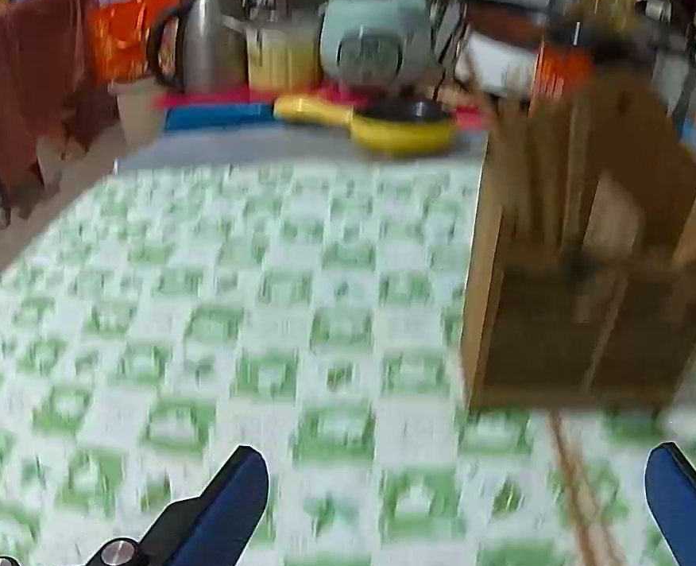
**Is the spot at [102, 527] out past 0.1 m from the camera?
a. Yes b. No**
a

